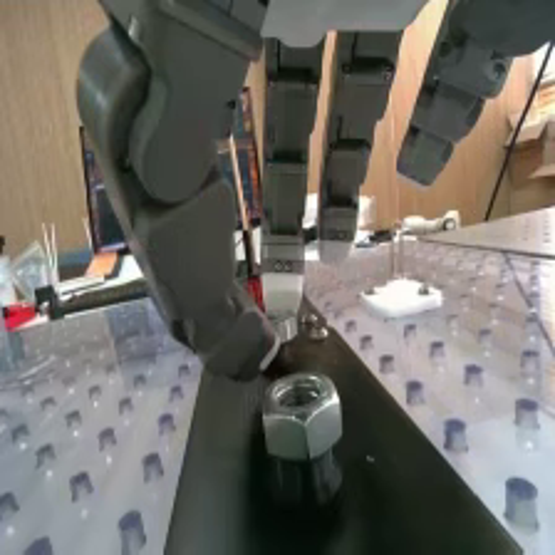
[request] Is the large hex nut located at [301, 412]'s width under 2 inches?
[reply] yes
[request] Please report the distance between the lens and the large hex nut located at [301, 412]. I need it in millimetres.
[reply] 77 millimetres
